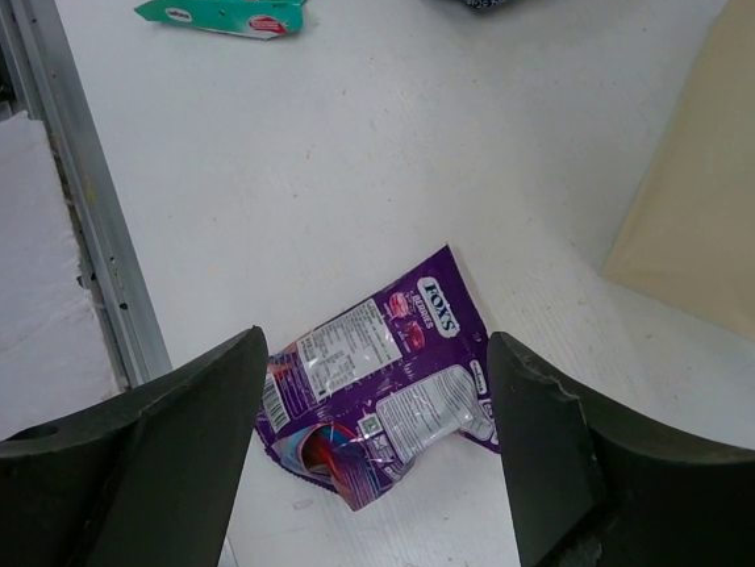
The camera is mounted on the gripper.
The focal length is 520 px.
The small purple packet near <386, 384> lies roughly 17.2 cm from the fingertips.
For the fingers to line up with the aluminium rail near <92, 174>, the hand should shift 25.1 cm to the left.
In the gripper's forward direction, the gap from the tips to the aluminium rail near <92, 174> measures 26.0 cm.
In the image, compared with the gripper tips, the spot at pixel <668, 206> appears higher.
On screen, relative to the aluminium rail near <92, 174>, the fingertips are lower.
